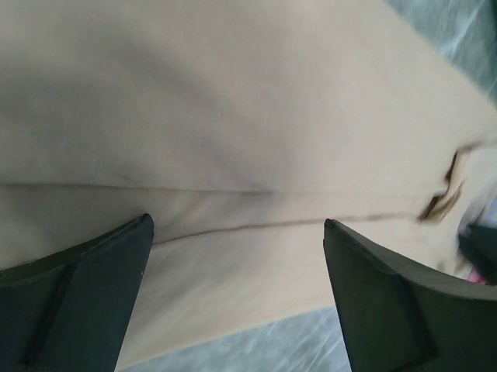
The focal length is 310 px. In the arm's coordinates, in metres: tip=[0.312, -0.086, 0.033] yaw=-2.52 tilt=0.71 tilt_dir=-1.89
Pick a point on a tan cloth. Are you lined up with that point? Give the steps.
Tan cloth: pixel (244, 122)
Spot straight below the gripper: (209, 201)
Error right in the image ≈ 0.022 m
Error up in the image ≈ 0.042 m
Image right, in the arm's axes = (cos(yaw), sin(yaw)) = (cos(-2.52), sin(-2.52)) = (-0.813, -0.582)
Image up, in the arm's axes = (-sin(yaw), cos(yaw)) = (0.582, -0.813)
Move = error right × image right + error up × image up = 0.022 × (-0.813, -0.582) + 0.042 × (0.582, -0.813) = (0.007, -0.047) m
Target = tip + move = (0.312, -0.086) + (0.007, -0.047) = (0.319, -0.133) m
Distance to move = √(0.007² + (-0.047)²) = 0.048 m
Lined up (within 0.02 m)? 0.048 ≥ 0.02, so no
